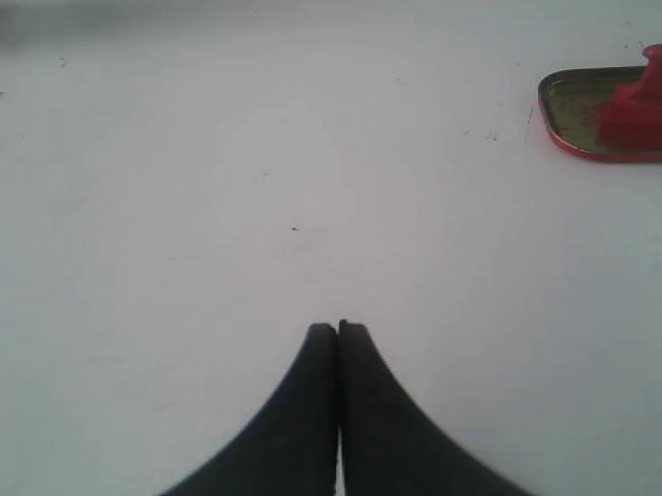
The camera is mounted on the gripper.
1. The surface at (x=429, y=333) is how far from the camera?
0.235 m
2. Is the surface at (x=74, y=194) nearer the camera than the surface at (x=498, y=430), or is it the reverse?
the surface at (x=498, y=430)
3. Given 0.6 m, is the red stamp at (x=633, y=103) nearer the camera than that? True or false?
true
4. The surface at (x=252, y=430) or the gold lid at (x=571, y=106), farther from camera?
the gold lid at (x=571, y=106)
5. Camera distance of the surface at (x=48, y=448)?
0.212 m
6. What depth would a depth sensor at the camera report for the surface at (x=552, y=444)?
0.200 m
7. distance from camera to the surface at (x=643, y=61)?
0.364 m
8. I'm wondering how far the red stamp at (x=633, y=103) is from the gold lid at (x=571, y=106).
0.035 m
